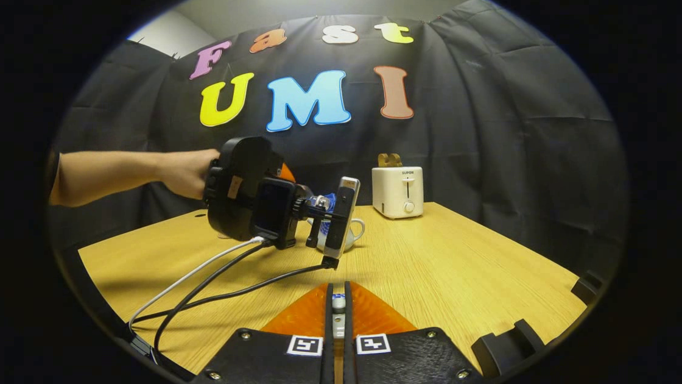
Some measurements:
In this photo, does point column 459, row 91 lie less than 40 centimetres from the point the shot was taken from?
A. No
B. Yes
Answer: A
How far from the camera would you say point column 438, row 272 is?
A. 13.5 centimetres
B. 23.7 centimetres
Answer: B
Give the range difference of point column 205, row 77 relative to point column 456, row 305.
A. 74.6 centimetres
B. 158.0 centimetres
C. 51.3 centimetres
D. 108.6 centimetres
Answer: C
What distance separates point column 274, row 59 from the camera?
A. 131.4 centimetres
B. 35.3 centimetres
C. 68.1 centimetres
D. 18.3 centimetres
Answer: C
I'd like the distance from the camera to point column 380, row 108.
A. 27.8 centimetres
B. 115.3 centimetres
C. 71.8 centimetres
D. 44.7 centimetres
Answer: C
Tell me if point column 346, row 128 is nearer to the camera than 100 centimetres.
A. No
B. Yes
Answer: B
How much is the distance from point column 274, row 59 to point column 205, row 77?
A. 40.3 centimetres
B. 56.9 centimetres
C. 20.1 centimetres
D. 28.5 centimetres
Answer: A
